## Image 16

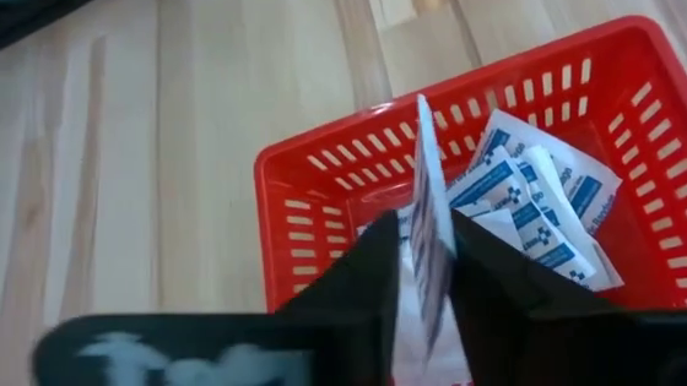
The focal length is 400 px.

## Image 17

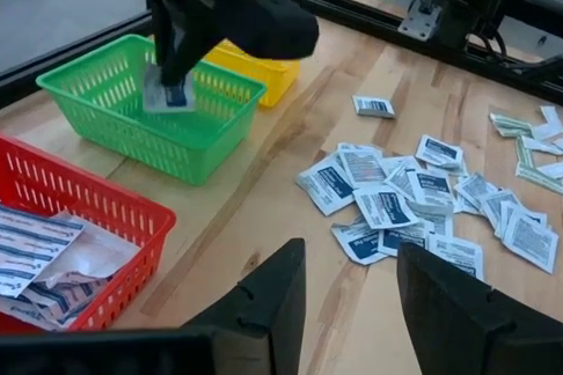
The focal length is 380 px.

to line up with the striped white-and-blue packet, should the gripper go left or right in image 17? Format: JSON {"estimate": "left"}
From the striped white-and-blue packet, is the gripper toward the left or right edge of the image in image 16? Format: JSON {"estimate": "left"}
